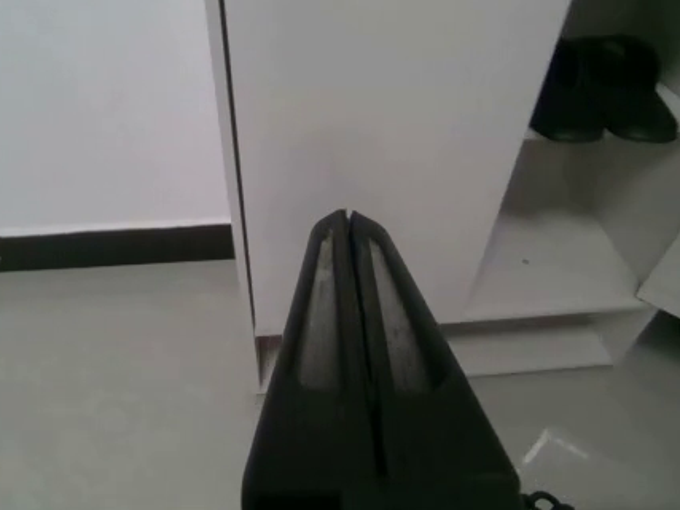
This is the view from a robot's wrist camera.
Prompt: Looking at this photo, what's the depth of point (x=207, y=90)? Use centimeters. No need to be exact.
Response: 75 cm, roughly.

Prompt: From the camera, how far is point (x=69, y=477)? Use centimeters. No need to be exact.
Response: It's about 70 cm away.

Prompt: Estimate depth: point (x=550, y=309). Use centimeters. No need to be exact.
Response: Around 75 cm.

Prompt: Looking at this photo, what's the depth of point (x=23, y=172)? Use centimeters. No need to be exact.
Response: Depth: 80 cm.

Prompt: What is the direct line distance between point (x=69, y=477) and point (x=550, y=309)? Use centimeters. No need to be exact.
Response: My estimate is 72 cm.

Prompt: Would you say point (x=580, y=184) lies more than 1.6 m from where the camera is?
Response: no

